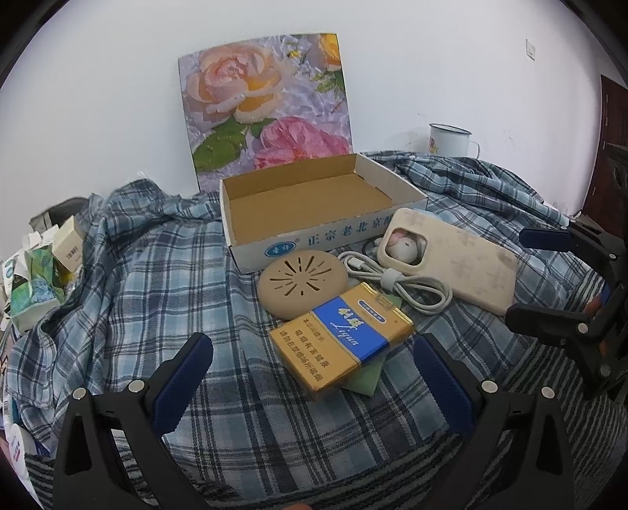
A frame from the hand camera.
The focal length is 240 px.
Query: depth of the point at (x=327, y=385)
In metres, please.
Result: around 0.125 metres
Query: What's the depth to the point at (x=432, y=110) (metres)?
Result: around 0.482 metres
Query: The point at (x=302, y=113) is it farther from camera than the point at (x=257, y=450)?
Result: yes
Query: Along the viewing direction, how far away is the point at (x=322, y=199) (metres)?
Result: around 0.346 metres
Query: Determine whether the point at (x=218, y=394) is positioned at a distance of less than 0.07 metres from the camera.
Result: no
